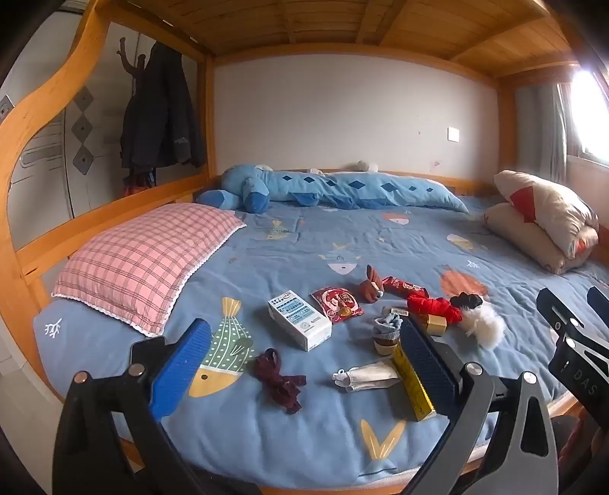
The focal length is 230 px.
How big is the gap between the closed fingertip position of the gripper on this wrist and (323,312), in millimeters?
303

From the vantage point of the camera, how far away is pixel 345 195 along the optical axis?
3.873 feet

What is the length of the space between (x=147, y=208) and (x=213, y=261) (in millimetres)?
440

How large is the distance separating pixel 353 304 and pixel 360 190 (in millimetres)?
873

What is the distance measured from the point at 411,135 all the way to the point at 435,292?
3.793 ft

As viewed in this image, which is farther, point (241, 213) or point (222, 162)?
point (222, 162)

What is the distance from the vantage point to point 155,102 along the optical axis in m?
0.788

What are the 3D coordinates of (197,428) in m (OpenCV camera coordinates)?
(-0.137, 0.220, 0.210)

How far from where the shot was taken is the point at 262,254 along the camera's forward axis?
2.279ft

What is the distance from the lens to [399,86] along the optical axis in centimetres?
108.5

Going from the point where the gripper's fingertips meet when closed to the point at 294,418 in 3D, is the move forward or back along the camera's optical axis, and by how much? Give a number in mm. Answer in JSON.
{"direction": "forward", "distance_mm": 110}

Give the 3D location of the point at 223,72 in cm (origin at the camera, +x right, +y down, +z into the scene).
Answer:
(-52.9, -116.0, 108.8)

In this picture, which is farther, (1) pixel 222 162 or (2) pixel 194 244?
(1) pixel 222 162

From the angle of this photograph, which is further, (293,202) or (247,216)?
(293,202)

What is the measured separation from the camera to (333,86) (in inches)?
44.30

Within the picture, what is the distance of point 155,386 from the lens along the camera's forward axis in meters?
0.060

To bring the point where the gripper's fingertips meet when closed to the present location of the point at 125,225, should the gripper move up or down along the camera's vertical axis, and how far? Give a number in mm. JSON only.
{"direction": "up", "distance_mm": 119}

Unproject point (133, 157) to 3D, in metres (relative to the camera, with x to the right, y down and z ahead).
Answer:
(-0.834, -0.470, 0.828)

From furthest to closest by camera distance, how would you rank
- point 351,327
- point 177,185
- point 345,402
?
point 177,185 > point 351,327 > point 345,402

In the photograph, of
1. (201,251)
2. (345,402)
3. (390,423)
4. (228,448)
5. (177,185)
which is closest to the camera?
(228,448)

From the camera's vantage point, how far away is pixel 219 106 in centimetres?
119.4

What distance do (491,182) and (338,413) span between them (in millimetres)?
1804

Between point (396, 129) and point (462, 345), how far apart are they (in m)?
1.309

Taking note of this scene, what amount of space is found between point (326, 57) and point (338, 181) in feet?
2.689

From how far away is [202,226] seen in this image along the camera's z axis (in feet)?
2.289

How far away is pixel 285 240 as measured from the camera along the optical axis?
0.805 m

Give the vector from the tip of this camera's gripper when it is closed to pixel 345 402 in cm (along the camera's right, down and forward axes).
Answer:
(5.1, 16.0, 13.0)
